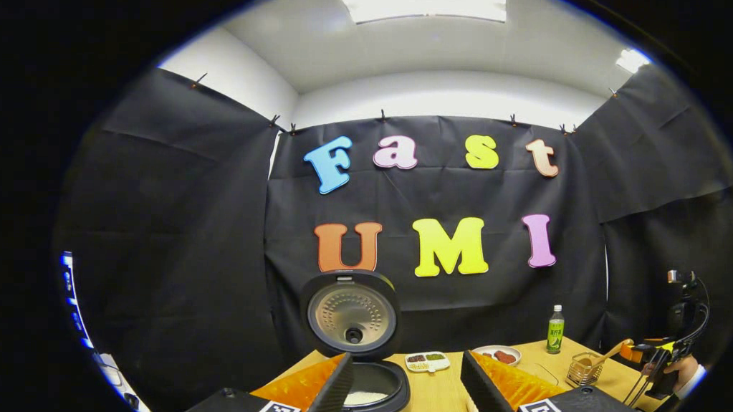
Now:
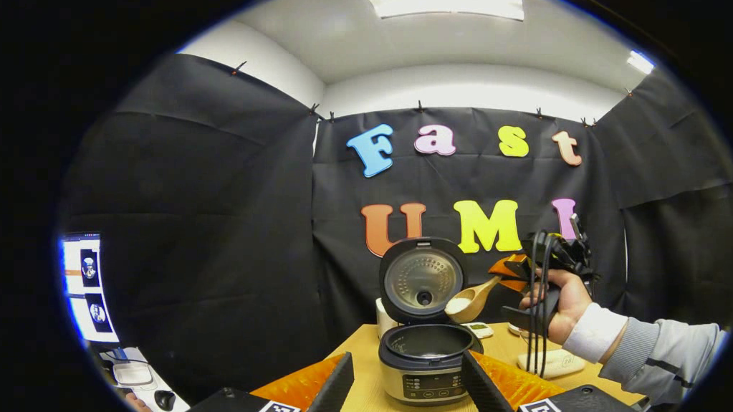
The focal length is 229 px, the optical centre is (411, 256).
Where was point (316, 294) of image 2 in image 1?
[270, 316]
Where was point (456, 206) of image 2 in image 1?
[415, 225]
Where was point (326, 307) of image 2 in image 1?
[279, 327]
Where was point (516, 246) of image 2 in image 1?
[482, 267]
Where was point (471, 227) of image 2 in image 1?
[431, 248]
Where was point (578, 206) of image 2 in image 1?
[552, 221]
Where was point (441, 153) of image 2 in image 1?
[400, 167]
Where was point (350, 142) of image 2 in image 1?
[308, 157]
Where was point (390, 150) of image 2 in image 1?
[348, 164]
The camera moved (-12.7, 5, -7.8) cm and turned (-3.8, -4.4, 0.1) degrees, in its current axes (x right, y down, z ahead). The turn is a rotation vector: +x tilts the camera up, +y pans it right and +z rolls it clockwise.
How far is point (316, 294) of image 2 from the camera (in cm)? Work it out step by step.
Match in image 1: (270, 316)
Lens distortion: too large to triangulate
Depth by eye ≈ 105.3 cm
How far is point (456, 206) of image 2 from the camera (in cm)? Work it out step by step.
Match in image 1: (415, 225)
Lens distortion: too large to triangulate
Depth by eye ≈ 106.5 cm
